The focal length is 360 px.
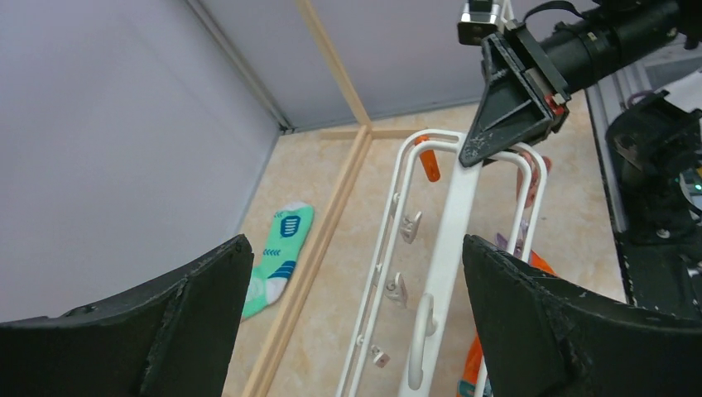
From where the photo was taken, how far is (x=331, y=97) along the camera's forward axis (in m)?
0.915

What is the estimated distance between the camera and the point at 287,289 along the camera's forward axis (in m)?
0.636

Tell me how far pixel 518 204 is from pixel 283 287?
0.478m

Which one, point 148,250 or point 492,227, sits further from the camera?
point 148,250

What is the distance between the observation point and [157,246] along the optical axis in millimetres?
674

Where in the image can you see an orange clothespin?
(429,165)

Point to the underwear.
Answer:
[473, 367]

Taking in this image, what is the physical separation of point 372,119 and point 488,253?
764 millimetres

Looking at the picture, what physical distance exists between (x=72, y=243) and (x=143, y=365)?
624mm

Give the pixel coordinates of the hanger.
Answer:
(454, 240)

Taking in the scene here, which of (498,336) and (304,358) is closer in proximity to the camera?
(498,336)

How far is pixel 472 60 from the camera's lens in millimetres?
754

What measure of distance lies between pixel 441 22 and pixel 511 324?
0.718 metres

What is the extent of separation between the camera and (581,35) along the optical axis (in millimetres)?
305

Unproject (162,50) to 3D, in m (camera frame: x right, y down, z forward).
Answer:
(-0.387, -0.296, 0.707)

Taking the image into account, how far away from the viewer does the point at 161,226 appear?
681 millimetres

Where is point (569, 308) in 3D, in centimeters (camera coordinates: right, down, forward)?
(4.5, 2.3, 7.5)

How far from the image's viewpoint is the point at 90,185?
0.579m

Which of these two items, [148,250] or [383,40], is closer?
[148,250]

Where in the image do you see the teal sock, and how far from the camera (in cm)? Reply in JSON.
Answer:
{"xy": [282, 257], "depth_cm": 70.6}

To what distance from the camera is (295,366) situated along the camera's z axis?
1.887ft
